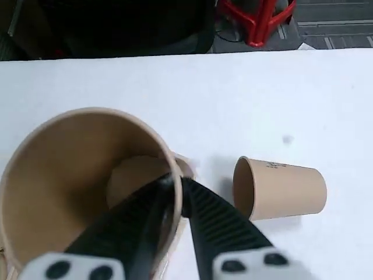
Q: How wide is the stray cup seen at [279, 188], so I know how far to open the claw, in mm?
A: ~58 mm
